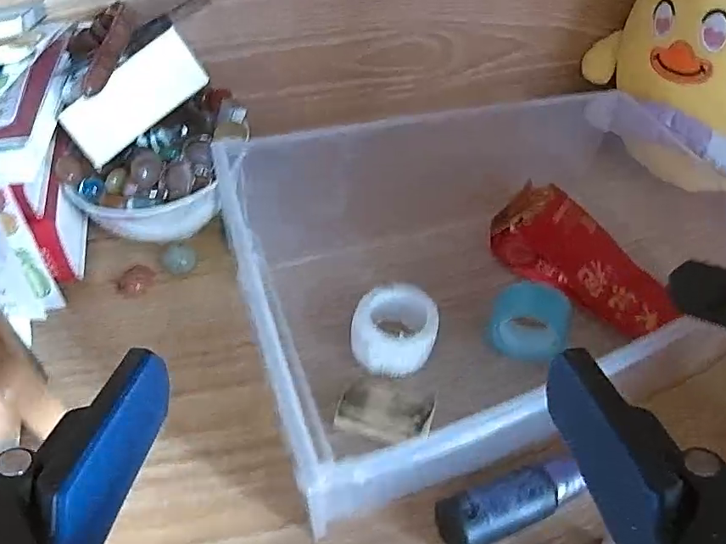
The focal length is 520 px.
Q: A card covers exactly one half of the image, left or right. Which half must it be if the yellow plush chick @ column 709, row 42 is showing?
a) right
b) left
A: b
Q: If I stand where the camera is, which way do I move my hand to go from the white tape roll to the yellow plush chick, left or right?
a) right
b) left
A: a
